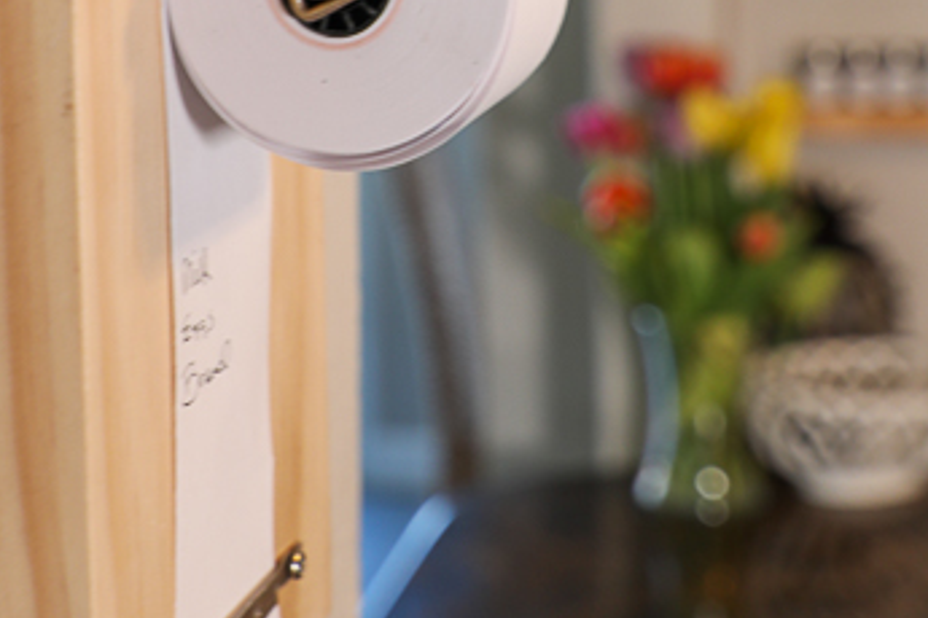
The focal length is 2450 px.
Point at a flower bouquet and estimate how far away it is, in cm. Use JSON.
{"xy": [700, 256], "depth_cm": 174.0}
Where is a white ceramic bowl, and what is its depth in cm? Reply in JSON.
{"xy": [864, 420], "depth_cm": 172.1}
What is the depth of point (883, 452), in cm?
173.7
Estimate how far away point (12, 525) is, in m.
0.801
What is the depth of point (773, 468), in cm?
179.9
